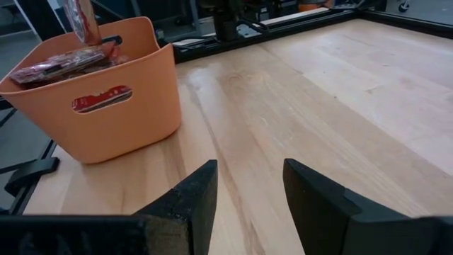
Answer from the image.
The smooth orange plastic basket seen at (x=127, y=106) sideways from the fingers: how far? Left by 4.8 inches.
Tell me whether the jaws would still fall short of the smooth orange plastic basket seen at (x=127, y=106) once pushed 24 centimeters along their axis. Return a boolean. False
